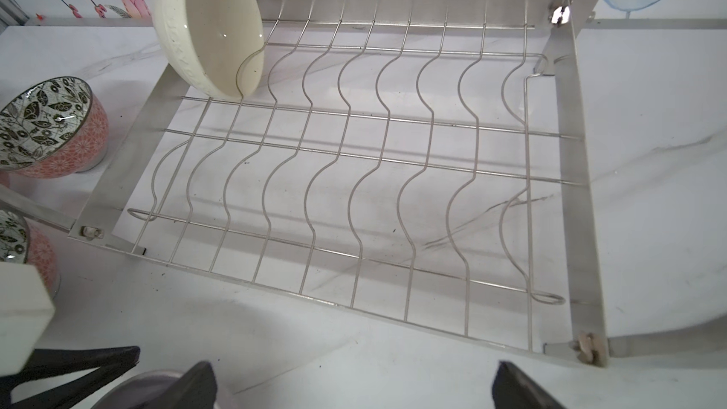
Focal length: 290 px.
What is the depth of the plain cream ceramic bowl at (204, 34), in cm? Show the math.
Actual size ≈ 10.2 cm
Edges: (157, 34), (262, 34)
Apparent size = 262 - 157 = 105 px
Distance from the camera = focal length · actual size / apparent size = 290 · 10.2 / 105 = 28.2 cm
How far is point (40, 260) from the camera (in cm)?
24.4
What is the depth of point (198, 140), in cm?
32.5
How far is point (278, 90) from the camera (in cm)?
33.5
